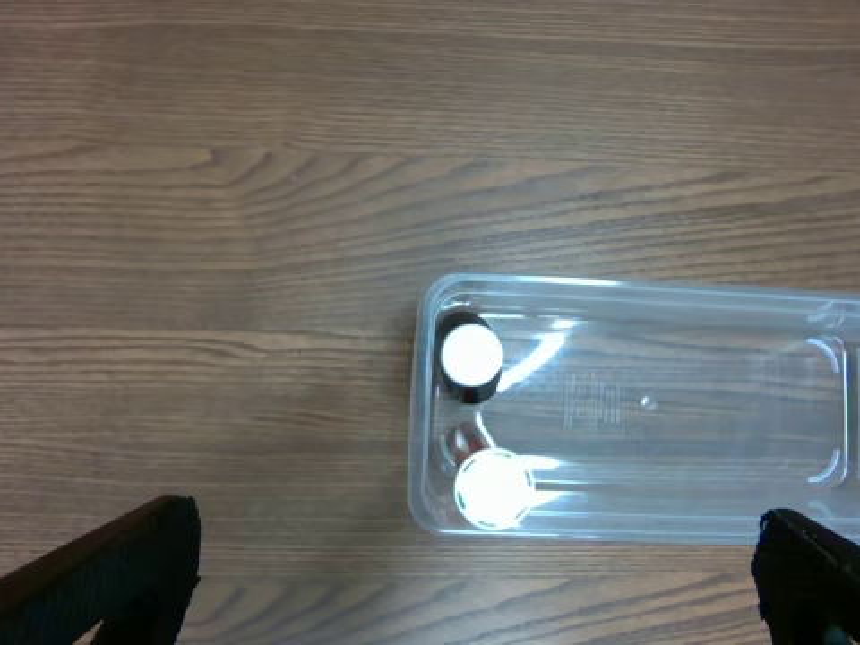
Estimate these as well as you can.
Measured at the fingertips, my distance to the white cap at [470, 346] is 18.0 cm.
